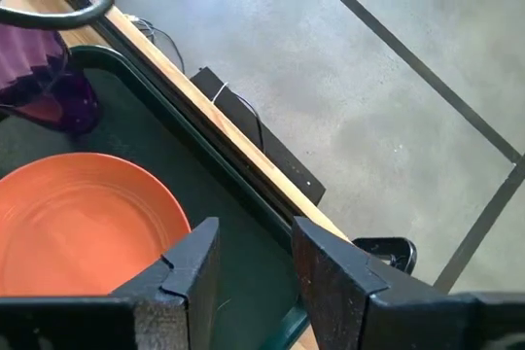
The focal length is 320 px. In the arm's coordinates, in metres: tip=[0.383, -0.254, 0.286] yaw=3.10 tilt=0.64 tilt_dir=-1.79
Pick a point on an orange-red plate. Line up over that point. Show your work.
Orange-red plate: pixel (80, 219)
Spot straight below the gripper: (206, 252)
Offset right in the picture ≈ -0.149 m
Offset up in the picture ≈ 0.036 m
Picture right, in the arm's axes = (cos(yaw), sin(yaw)) = (cos(3.10), sin(3.10)) = (-0.999, 0.042)
Picture up, in the arm's axes = (-sin(yaw), cos(yaw)) = (-0.042, -0.999)
Move = offset right · picture right + offset up · picture up = -0.149 · (-0.999, 0.042) + 0.036 · (-0.042, -0.999) = (0.147, -0.042) m
Goal = tip + move = (0.383, -0.254) + (0.147, -0.042) = (0.530, -0.296) m
Distance to move = √(0.147² + (-0.042)²) = 0.153 m
Lined up to begin with (within 0.02 m)? 0.153 ≥ 0.02, so no
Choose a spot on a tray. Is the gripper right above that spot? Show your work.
Tray: pixel (144, 132)
Spot straight below the gripper: (206, 252)
Offset right in the picture ≈ -0.084 m
Offset up in the picture ≈ 0.149 m
Picture right, in the arm's axes = (cos(yaw), sin(yaw)) = (cos(3.10), sin(3.10)) = (-0.999, 0.042)
Picture up, in the arm's axes = (-sin(yaw), cos(yaw)) = (-0.042, -0.999)
Move = offset right · picture right + offset up · picture up = -0.084 · (-0.999, 0.042) + 0.149 · (-0.042, -0.999) = (0.078, -0.152) m
Goal = tip + move = (0.383, -0.254) + (0.078, -0.152) = (0.461, -0.406) m
Distance to move = √(0.078² + (-0.152)²) = 0.171 m
Lined up (within 0.02 m)? 0.171 ≥ 0.02, so no
